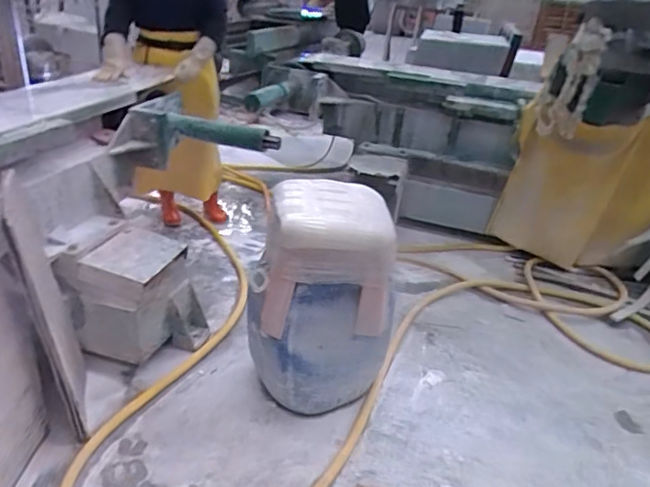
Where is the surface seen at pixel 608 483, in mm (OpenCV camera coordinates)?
(805, 684, 1472)

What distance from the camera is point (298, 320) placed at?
138.3 cm

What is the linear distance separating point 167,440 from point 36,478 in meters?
0.333

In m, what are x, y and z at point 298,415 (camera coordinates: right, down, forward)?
(-0.083, 0.533, 1.595)

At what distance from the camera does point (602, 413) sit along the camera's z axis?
170.1cm

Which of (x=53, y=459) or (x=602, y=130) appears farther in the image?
(x=602, y=130)

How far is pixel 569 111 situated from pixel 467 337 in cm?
98.6

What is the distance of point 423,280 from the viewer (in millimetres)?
2407

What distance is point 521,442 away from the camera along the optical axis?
1.552 meters

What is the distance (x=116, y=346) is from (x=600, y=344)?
1.800 meters

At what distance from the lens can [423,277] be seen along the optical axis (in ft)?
7.985

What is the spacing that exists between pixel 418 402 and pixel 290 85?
1.655 metres

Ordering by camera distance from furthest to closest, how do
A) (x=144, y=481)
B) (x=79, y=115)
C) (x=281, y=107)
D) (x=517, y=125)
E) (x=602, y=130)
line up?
(x=281, y=107) > (x=517, y=125) > (x=602, y=130) > (x=79, y=115) > (x=144, y=481)

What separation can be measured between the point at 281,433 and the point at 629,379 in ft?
4.198

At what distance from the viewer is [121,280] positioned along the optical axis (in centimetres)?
152.7

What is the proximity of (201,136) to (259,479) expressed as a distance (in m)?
1.242

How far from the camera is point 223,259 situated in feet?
7.968

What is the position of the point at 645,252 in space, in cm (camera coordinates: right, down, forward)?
(148.9, 4.1, 240.2)

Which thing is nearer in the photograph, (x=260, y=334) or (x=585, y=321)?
(x=260, y=334)

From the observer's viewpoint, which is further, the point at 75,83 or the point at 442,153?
the point at 442,153

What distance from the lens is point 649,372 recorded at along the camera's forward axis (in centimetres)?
189.7

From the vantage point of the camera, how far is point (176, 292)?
5.791 ft

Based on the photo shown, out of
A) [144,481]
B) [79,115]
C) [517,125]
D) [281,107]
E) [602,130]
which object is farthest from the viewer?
[281,107]
